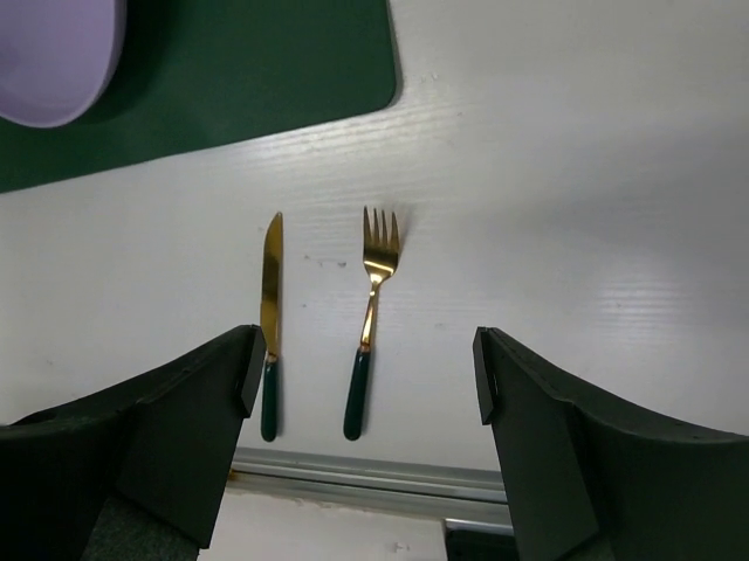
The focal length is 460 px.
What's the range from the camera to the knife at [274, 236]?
32.1cm
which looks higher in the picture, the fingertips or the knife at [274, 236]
The knife at [274, 236]
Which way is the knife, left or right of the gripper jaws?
Left
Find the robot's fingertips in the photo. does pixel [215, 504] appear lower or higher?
Lower
